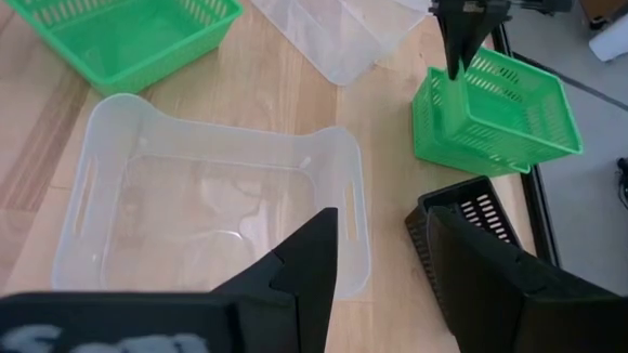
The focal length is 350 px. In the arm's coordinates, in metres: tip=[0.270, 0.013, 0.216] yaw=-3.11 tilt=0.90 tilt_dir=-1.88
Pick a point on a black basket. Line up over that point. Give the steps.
Black basket: at (470, 199)
Spot straight below the gripper: (257, 292)
Gap right in the picture ≈ 0.228 m
Gap up in the picture ≈ 0.108 m
Picture right, in the arm's axes = (cos(yaw), sin(yaw)) = (cos(-3.11), sin(-3.11)) = (-1.000, -0.032)
Picture up, in the arm's axes = (-sin(yaw), cos(yaw)) = (0.032, -1.000)
Move = gap right * picture right + gap up * picture up = 0.228 * (-1.000, -0.032) + 0.108 * (0.032, -1.000) = (-0.225, -0.115) m
Goal = tip + move = (0.270, 0.013) + (-0.225, -0.115) = (0.045, -0.102) m
Distance to move = sqrt((-0.225)^2 + (-0.115)^2) = 0.253 m
Lined up before moving (within 0.02 m)? 0.253 >= 0.02, so no
